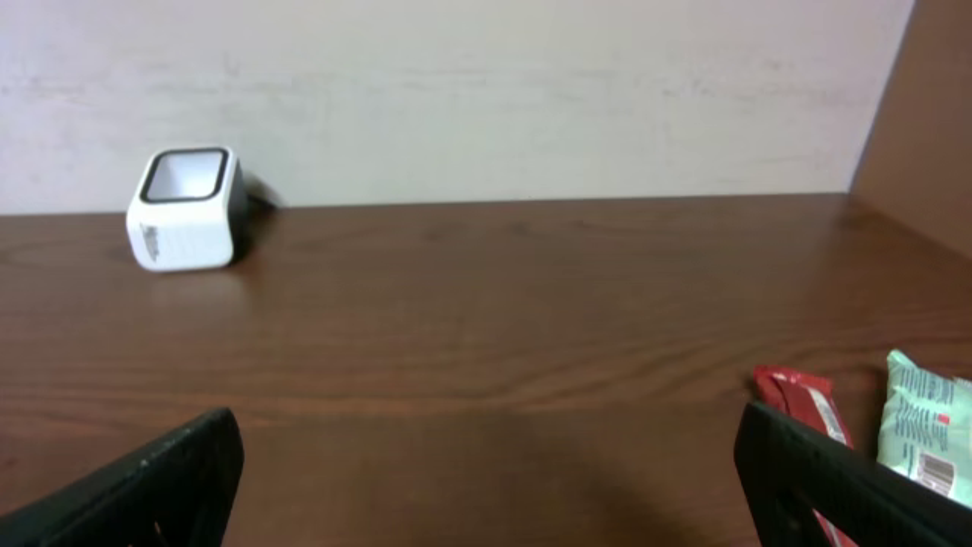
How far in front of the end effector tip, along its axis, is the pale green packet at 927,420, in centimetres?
15.5 centimetres.
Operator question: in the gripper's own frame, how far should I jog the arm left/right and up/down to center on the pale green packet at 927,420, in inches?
10.3 inches right, 5.0 inches down.
